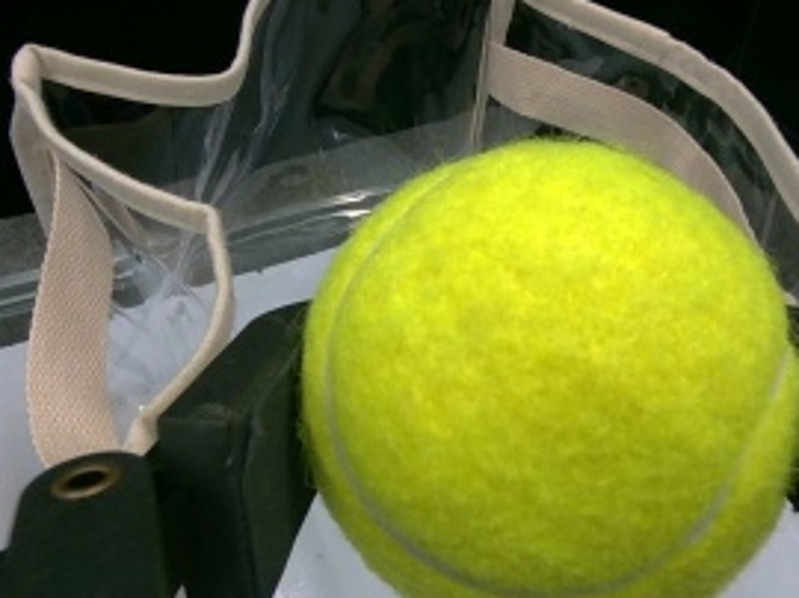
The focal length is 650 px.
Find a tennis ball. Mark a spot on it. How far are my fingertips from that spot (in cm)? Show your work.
Where the fingertips would meet: pixel (534, 341), depth ≈ 11.2 cm
Tennis ball: pixel (551, 392), depth ≈ 6.5 cm
Forward = object depth − fingertip depth = 6.5 − 11.2 = -4.7 cm
Right of the fingertips ≈ -0.2 cm
Down from the fingertips ≈ 0.2 cm
Distance = √(forward² + right² + down²) = √((-4.7)² + (-0.2)² + 0.2²) = 4.7 cm
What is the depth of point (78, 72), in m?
0.20
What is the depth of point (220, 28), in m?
1.06
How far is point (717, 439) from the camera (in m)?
0.07
